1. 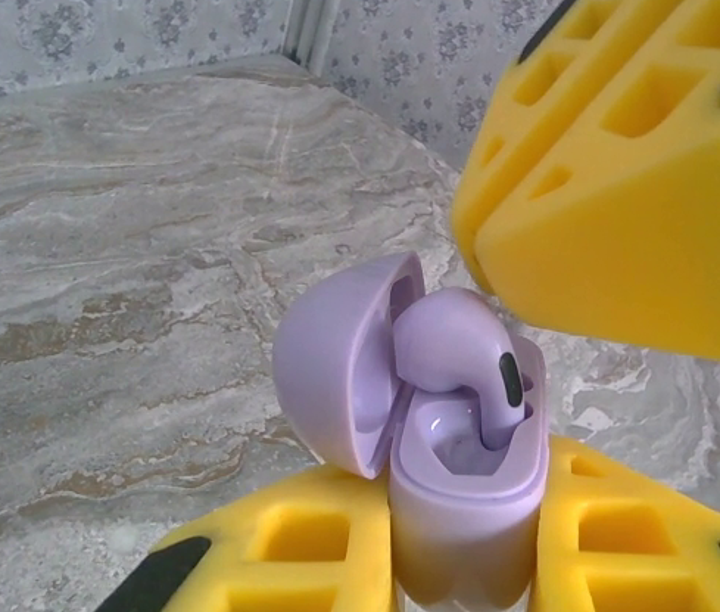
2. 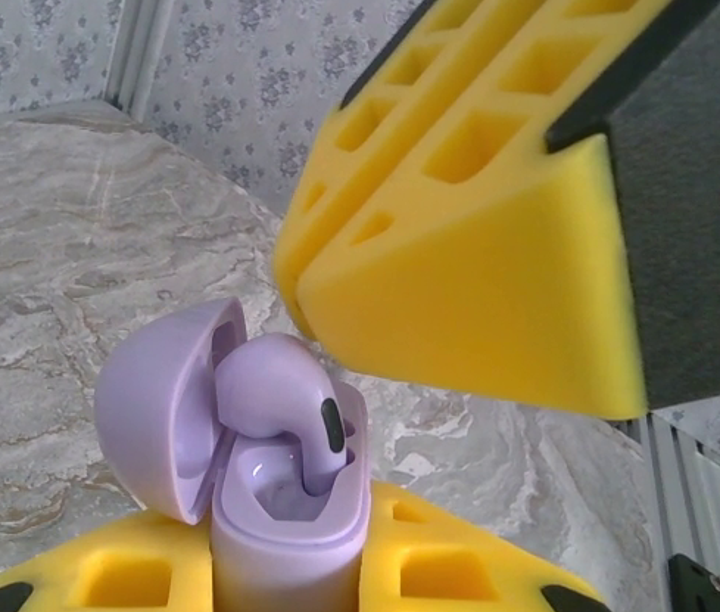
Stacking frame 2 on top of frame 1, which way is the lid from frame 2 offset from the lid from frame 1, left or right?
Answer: Left
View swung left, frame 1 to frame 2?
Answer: No
